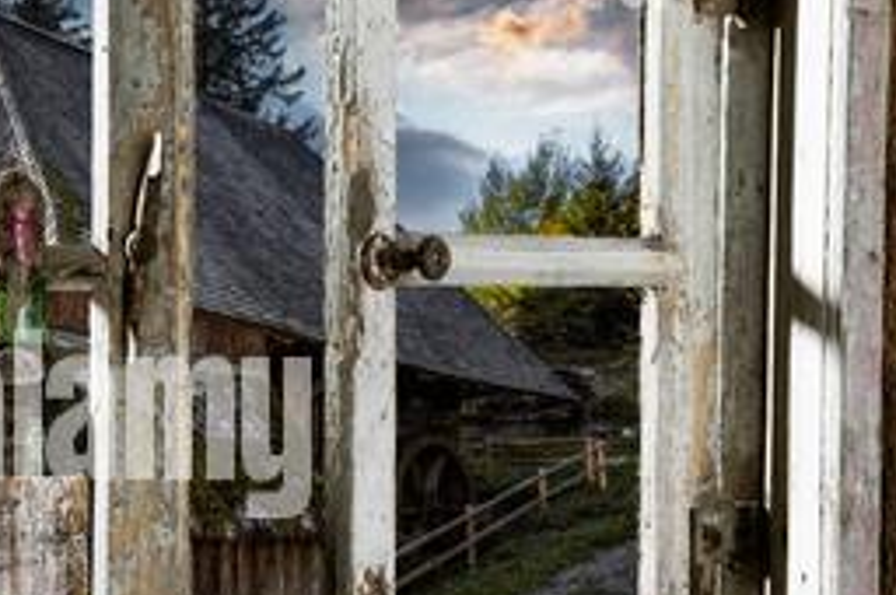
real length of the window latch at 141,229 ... 9.1 cm.
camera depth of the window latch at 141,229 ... 112.6 cm.
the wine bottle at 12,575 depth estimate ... 105.6 cm.
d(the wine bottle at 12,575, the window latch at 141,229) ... 18.8 cm.
